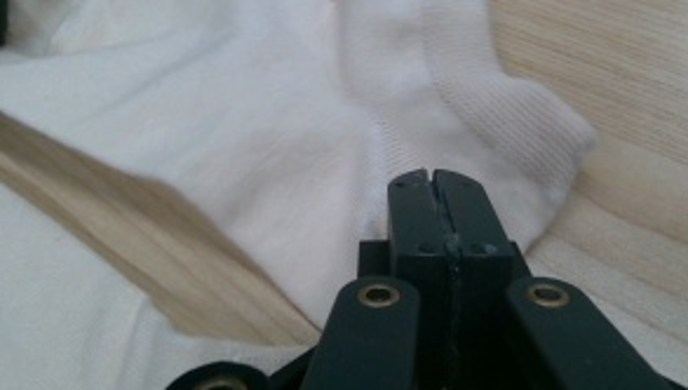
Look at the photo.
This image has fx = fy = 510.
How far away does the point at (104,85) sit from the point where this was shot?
around 5.4 inches
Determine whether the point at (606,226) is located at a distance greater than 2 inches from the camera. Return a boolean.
true
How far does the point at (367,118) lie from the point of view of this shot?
around 4.4 inches
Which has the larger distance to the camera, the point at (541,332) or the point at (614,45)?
the point at (614,45)
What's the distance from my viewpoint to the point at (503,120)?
around 3.9 inches
